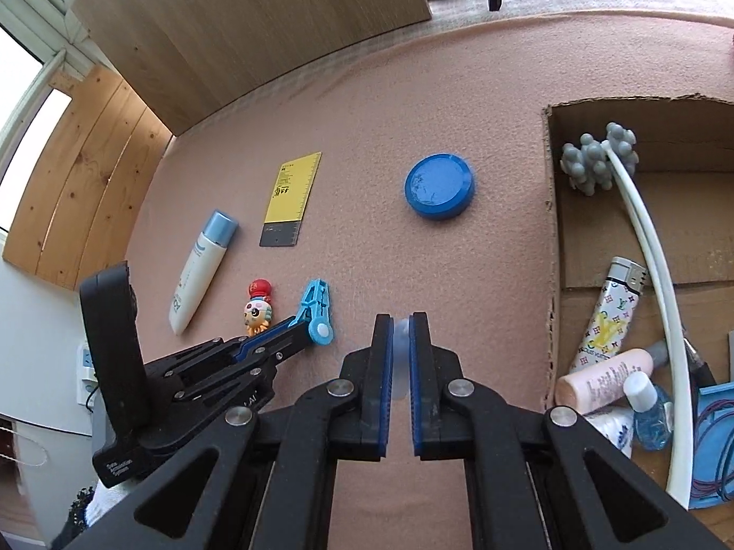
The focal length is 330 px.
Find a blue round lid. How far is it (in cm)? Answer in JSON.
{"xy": [438, 187], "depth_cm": 21.9}
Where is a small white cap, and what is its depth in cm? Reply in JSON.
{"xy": [639, 391], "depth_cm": 10.1}
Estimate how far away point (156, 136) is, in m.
0.527
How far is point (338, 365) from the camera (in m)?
0.212
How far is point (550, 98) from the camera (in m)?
0.226
